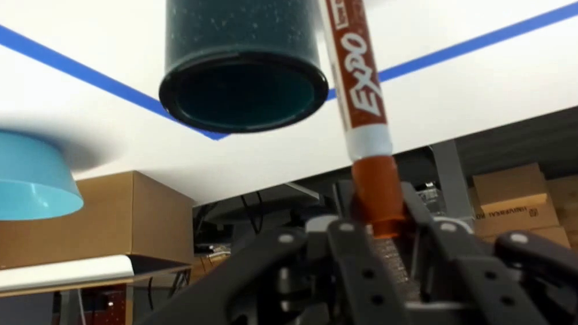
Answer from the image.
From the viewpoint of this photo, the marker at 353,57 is 16.0 cm away.
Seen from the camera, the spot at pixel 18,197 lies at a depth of 55.8 cm.
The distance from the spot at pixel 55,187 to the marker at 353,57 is 42.2 cm.
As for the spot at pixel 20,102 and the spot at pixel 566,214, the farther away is the spot at pixel 566,214.
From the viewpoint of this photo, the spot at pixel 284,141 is 57.0 cm away.
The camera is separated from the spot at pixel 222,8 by 23.1 cm.
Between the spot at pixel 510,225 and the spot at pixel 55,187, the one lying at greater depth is the spot at pixel 510,225.
